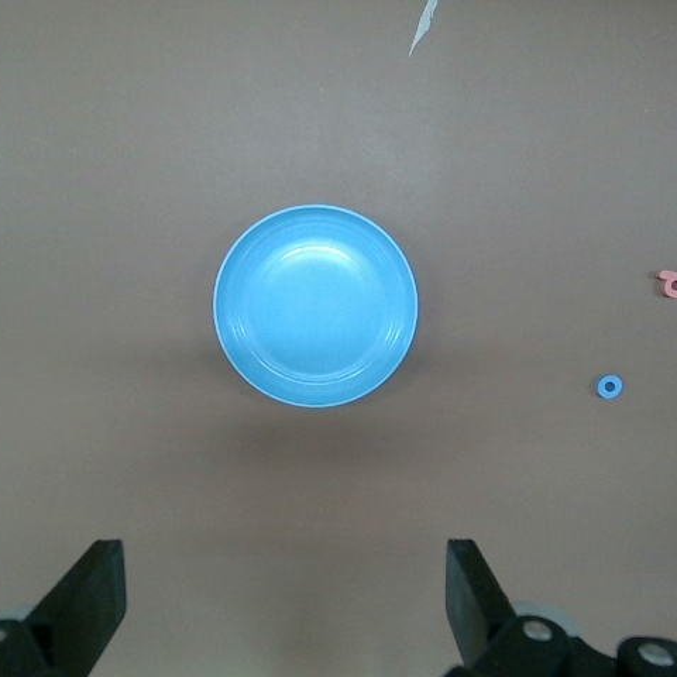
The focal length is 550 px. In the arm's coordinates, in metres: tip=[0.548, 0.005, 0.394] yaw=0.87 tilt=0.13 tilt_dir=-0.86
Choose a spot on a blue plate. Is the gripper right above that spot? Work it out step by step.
Blue plate: at (316, 306)
Going straight down, the gripper lands at: (319, 321)
Error right in the image ≈ -0.002 m
Error up in the image ≈ 0.015 m
Image right, in the arm's axes = (cos(yaw), sin(yaw)) = (cos(0.87), sin(0.87)) = (0.645, 0.764)
Image up, in the arm's axes = (-sin(yaw), cos(yaw)) = (-0.764, 0.645)
Move = error right · image right + error up · image up = -0.002 · (0.645, 0.764) + 0.015 · (-0.764, 0.645) = (-0.013, 0.008) m
Target = tip + move = (0.548, 0.005) + (-0.013, 0.008) = (0.535, 0.013) m
Length of the move = √((-0.013)² + 0.008²) = 0.015 m
Lined up (within 0.02 m)? 0.015 < 0.02, so yes
